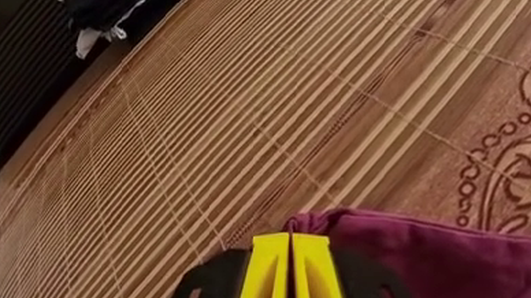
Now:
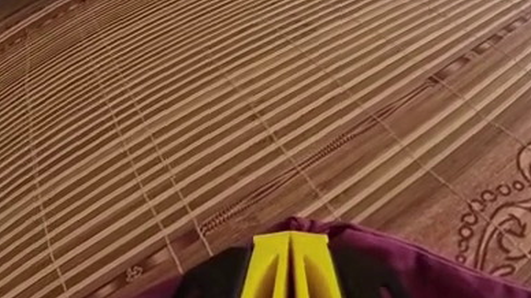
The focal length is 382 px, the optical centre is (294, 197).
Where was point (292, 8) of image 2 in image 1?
[286, 14]
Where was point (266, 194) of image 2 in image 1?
[274, 200]
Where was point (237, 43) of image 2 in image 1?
[243, 65]
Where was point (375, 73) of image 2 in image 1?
[364, 48]
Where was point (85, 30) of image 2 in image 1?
[130, 97]
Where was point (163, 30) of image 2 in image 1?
[187, 76]
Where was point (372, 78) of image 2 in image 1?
[361, 55]
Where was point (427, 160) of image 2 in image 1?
[420, 121]
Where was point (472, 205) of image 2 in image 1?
[473, 156]
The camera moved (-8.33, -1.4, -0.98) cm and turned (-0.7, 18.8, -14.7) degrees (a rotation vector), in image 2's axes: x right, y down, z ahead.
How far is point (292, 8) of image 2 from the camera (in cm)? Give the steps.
Same point in image 1: (286, 14)
Lens distortion: too large to triangulate
Estimated depth ~ 40.3 cm
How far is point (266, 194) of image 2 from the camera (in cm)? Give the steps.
Same point in image 1: (274, 200)
Lens distortion: small
Without the rotation = (274, 200) rotated by (0.7, -18.8, 14.7) degrees = (143, 173)
Disparity in x = 143 - 266 = -123 px
Pixels from centre = 143 - 294 = -151 px
Depth = (focal length * move right - pixels from centre * move ahead) / disparity = (382 * (-8.33) - (-151) * (-0.98)) / (-123) = (-3182.06 - 147.98) / (-123) = -3330.04 / (-123) = 27.1 cm
